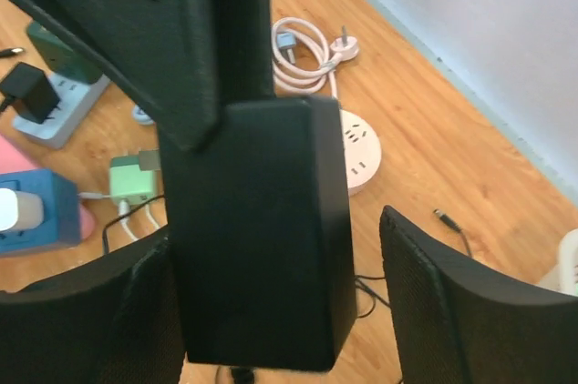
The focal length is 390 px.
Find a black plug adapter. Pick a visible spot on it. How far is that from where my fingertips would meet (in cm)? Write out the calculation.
Where the fingertips would meet: at (294, 215), depth ≈ 14.9 cm
Black plug adapter: at (25, 85), depth ≈ 35.4 cm
Forward = object depth - fingertip depth = 35.4 - 14.9 = 20.5 cm
Right of the fingertips ≈ -25.3 cm
Down from the fingertips ≈ -9.0 cm
Distance = sqrt(forward^2 + right^2 + down^2) = sqrt(20.5^2 + (-25.3)^2 + (-9.0)^2) = 33.8 cm
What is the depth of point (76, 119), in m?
0.413
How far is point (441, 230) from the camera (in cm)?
44.6
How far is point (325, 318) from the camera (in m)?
0.096
